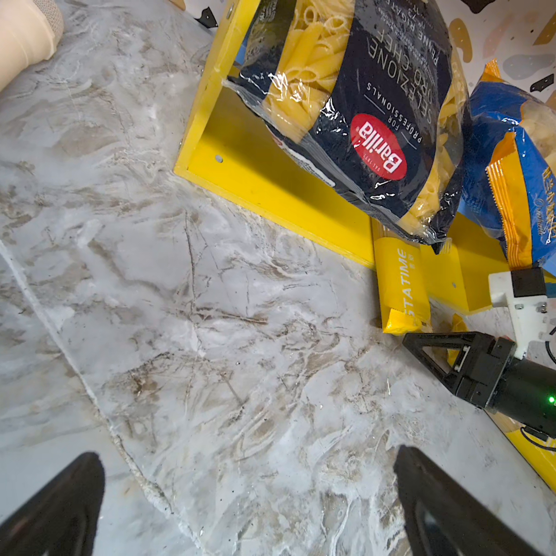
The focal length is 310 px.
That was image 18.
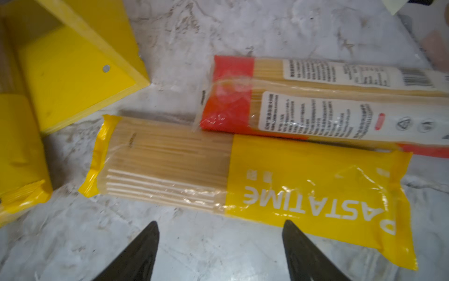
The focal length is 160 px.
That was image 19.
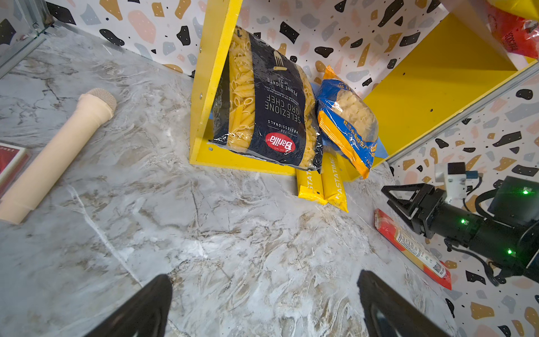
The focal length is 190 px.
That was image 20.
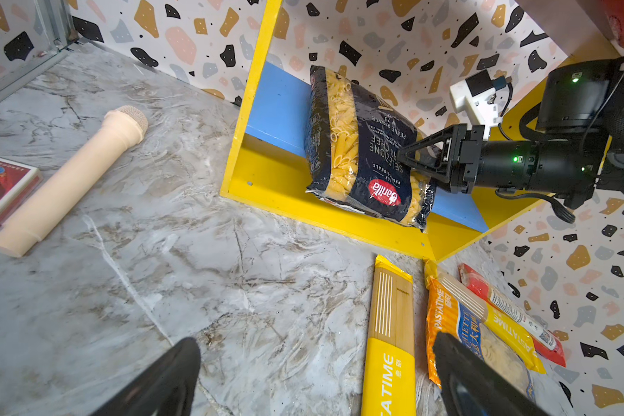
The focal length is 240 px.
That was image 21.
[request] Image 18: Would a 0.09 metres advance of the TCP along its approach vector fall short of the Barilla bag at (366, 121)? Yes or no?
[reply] Yes
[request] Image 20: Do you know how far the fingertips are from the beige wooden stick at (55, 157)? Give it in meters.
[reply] 0.366 metres
